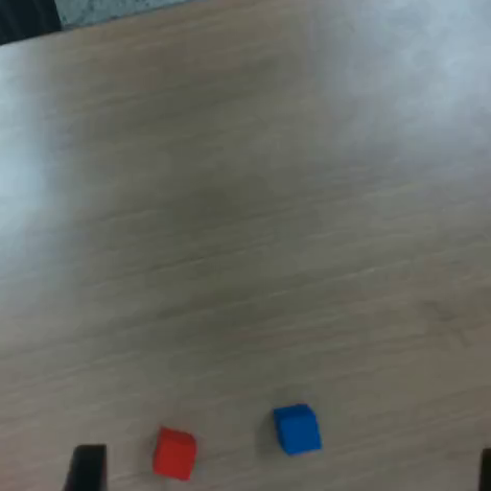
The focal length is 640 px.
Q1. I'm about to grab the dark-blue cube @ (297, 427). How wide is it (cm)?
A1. 3cm.

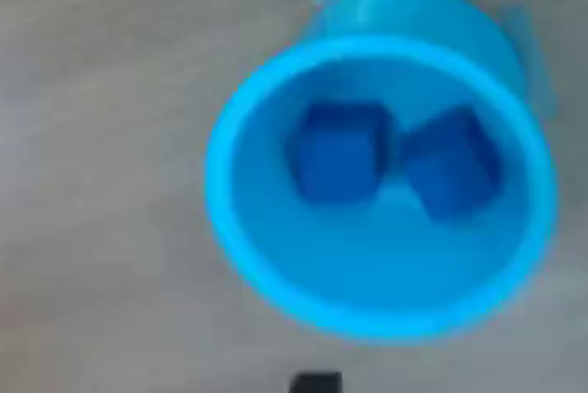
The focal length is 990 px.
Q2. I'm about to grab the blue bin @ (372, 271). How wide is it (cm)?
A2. 11cm.

